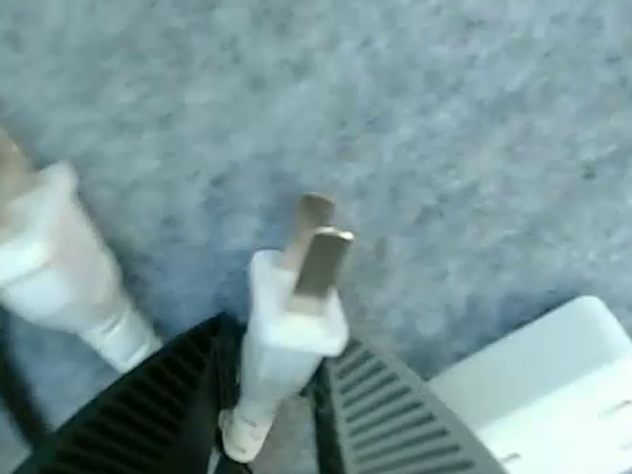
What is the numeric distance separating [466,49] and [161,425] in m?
0.08

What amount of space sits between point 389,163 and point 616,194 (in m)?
0.04

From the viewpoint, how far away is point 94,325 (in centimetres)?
11.2

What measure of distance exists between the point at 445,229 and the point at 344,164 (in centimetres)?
2.4

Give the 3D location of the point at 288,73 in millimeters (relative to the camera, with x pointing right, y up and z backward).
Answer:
(-5, 27, -104)

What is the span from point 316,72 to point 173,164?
3.0 cm

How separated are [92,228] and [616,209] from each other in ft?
0.32

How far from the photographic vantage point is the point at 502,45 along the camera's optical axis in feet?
0.34

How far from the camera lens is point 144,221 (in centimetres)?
11.3

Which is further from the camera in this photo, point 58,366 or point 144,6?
point 58,366

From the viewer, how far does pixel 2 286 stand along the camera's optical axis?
98mm

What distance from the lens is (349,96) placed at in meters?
0.11

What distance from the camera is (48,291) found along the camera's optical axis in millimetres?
100

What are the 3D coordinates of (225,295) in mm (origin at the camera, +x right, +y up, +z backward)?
(-18, -12, -122)

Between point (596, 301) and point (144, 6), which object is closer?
point (144, 6)

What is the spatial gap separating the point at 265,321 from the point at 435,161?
4.2cm

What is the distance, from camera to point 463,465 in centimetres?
8.8

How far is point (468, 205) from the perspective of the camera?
0.12 meters

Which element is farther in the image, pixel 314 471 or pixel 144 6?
pixel 314 471

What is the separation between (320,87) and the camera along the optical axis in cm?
10.5

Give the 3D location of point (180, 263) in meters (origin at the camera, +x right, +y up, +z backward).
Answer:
(-0.026, -0.005, -0.117)
